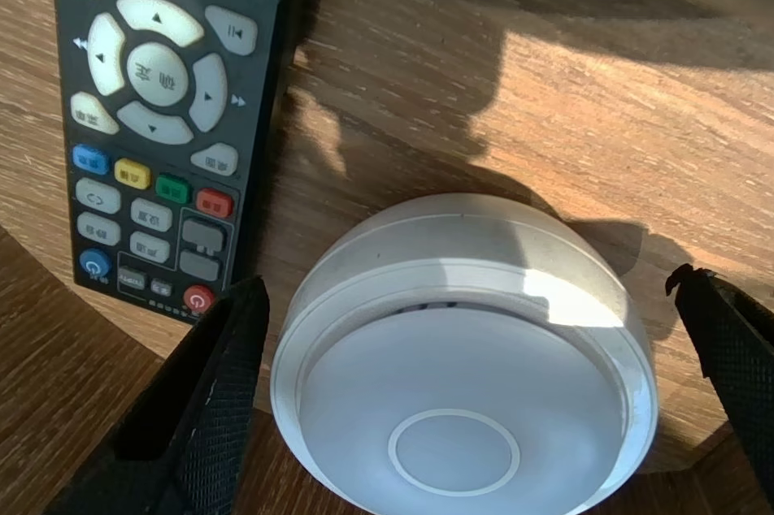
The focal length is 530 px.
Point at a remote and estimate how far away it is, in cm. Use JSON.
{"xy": [176, 58], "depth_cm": 12.1}
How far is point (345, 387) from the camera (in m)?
0.11
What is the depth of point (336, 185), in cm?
14.7
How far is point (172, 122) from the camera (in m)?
0.13
